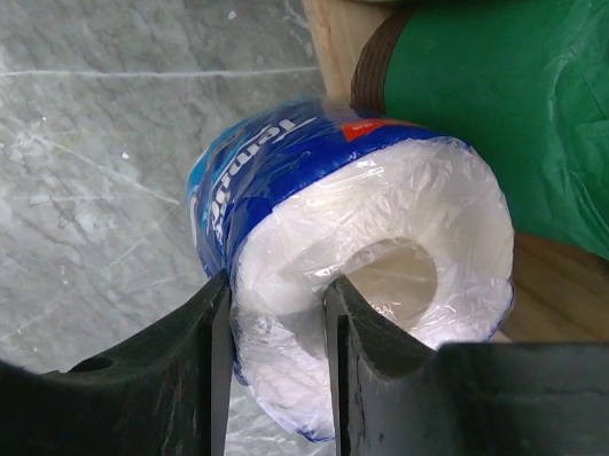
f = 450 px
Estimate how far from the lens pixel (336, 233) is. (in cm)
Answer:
Around 13 centimetres.
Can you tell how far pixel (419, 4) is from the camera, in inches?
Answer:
Around 8 inches.
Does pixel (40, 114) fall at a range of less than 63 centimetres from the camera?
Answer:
Yes.
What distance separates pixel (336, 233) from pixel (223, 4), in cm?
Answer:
Around 20 centimetres.
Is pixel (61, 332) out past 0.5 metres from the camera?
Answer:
No.
